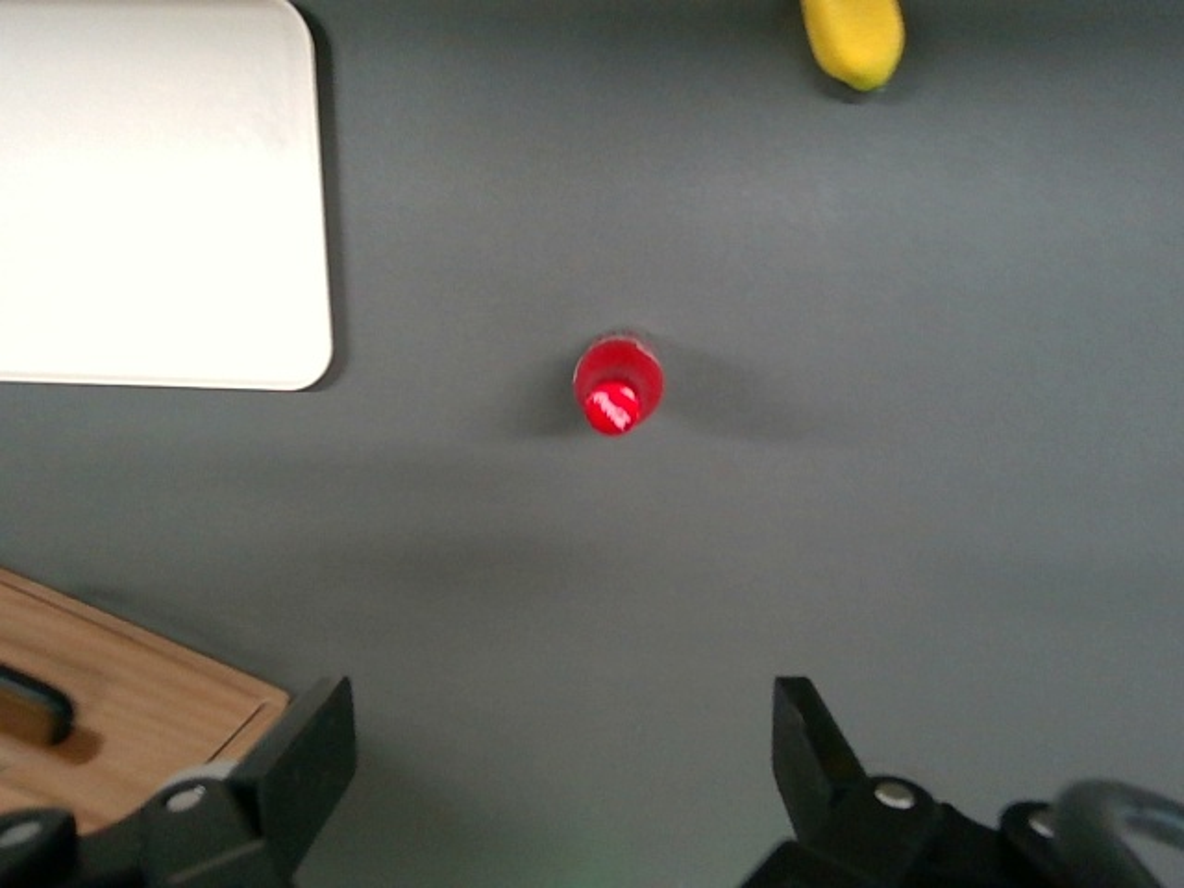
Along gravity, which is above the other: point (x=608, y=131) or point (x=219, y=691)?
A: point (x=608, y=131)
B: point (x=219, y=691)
B
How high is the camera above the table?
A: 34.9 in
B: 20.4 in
B
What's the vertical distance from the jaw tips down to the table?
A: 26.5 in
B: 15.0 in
B
